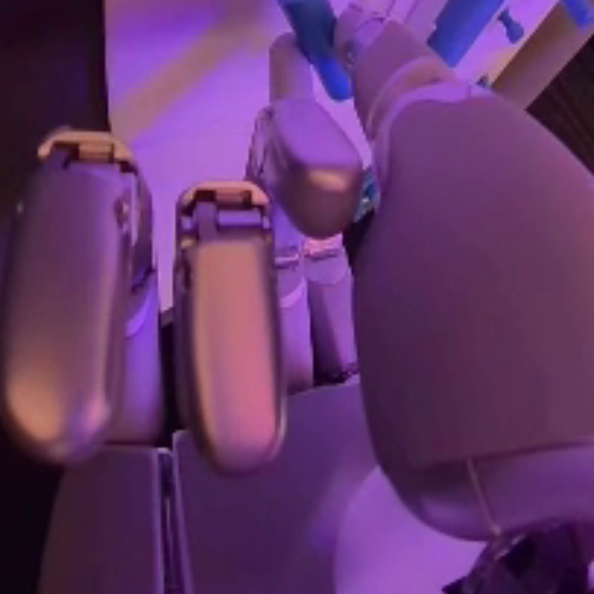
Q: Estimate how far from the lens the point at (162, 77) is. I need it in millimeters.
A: The point at (162, 77) lies at roughly 127 millimetres from the camera.
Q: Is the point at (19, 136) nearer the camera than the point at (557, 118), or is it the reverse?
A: Comparing the point at (19, 136) with the point at (557, 118), the nearer to the camera is the point at (19, 136).
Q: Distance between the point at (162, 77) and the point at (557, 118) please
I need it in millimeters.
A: The Euclidean distance from the point at (162, 77) to the point at (557, 118) measures 1848 millimetres.
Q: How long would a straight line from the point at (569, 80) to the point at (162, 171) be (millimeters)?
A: The point at (569, 80) and the point at (162, 171) are 2116 millimetres apart.
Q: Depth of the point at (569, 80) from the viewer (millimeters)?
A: The scene depth at the point at (569, 80) is 1526 millimetres.
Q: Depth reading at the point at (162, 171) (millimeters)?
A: The point at (162, 171) has a depth from the camera of 176 millimetres.
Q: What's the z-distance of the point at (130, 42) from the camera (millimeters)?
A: The point at (130, 42) is at a depth of 107 millimetres.
